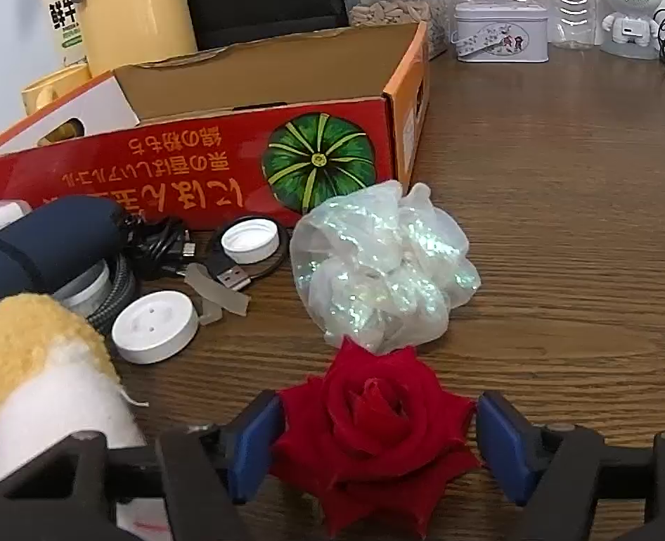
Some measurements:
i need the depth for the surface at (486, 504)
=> About 139 mm.
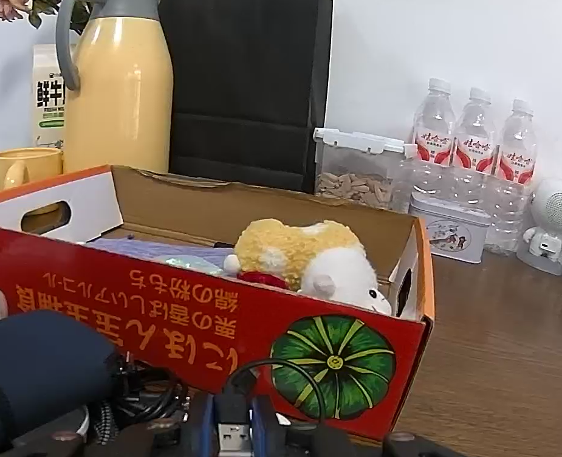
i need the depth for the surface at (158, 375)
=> About 220 mm.
